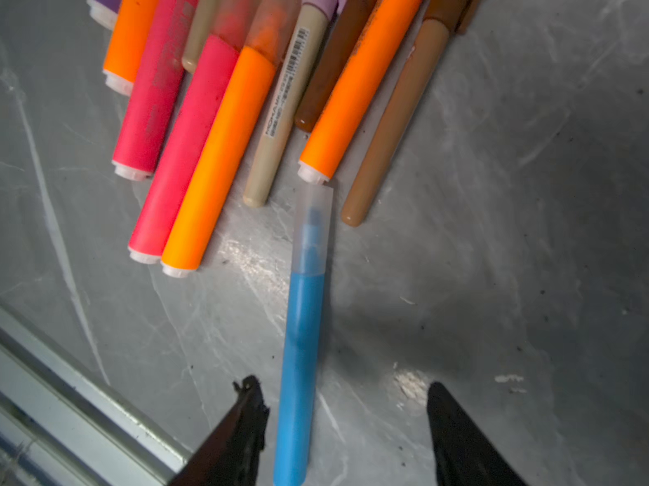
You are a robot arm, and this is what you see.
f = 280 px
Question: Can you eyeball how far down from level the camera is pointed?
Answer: 78°

